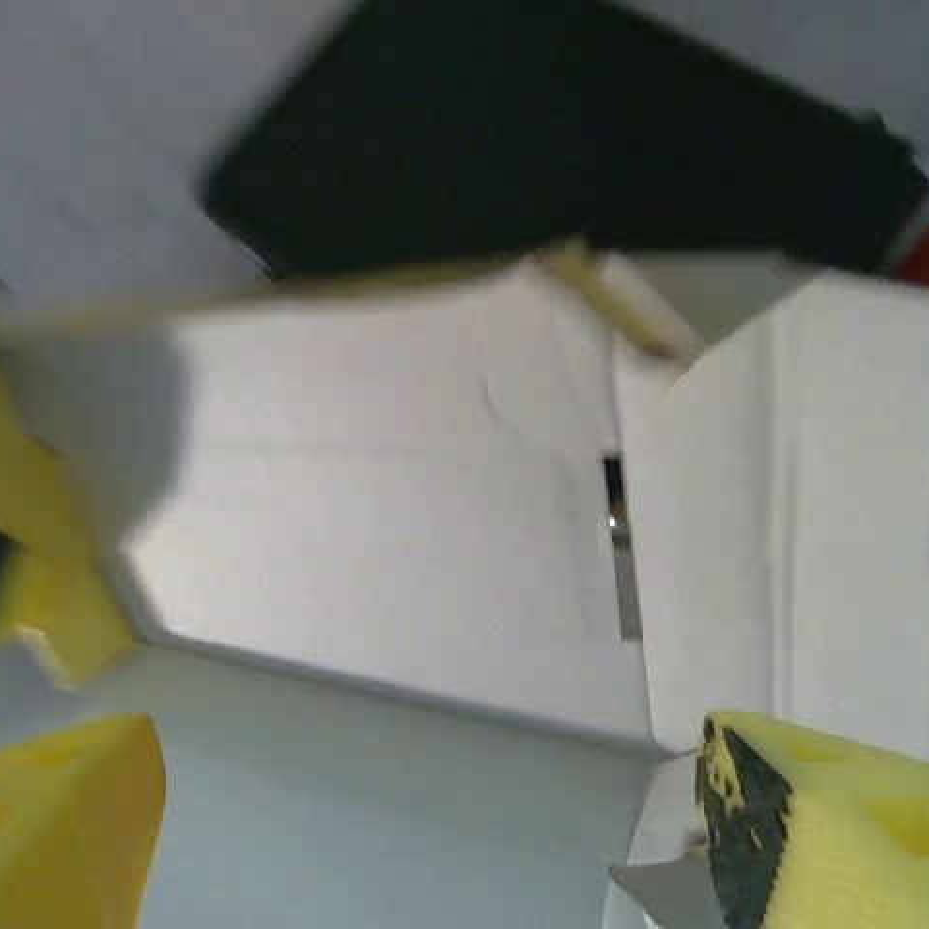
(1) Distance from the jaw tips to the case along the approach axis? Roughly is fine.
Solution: approximately 31cm
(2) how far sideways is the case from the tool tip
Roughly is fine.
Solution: right: 7cm
